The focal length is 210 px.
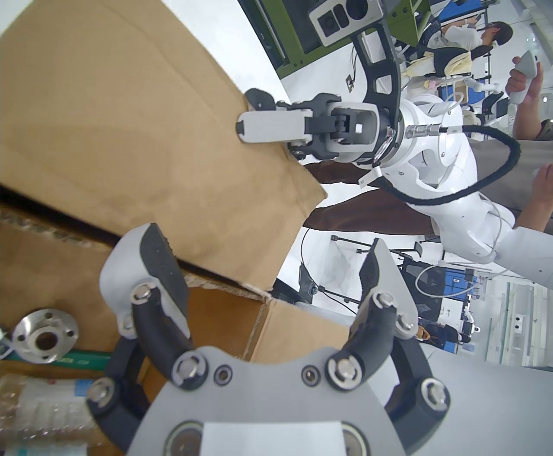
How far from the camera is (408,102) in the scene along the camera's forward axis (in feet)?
0.684

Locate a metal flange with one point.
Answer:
(43,337)

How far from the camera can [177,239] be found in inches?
5.62

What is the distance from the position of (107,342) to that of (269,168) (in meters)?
0.276

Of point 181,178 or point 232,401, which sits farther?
point 181,178

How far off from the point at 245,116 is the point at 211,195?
62mm

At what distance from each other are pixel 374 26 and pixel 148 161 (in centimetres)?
20.5

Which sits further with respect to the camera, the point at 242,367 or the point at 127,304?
the point at 127,304

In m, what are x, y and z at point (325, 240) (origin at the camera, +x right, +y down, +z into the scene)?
(0.488, 0.082, 1.770)

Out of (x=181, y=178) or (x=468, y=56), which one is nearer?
(x=181, y=178)

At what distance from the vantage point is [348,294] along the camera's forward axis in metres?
2.147

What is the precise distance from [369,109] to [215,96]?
123 millimetres

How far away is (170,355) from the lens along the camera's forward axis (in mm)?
63

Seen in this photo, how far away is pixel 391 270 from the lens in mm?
101

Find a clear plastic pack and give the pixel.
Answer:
[39, 405]

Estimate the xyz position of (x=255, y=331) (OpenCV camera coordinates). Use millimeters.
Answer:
(-12, 92, 188)

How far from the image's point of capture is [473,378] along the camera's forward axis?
13.33 inches

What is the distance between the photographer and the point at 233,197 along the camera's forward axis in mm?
164

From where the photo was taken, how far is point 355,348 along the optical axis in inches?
2.68
